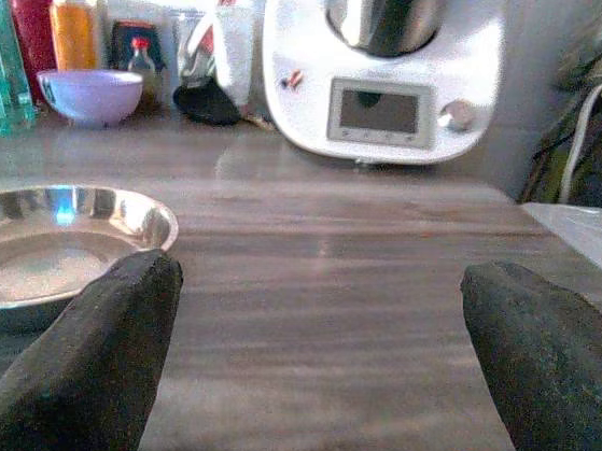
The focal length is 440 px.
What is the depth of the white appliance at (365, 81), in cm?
52.8
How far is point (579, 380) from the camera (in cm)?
6.2
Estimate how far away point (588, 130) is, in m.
0.636
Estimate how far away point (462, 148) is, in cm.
50.2
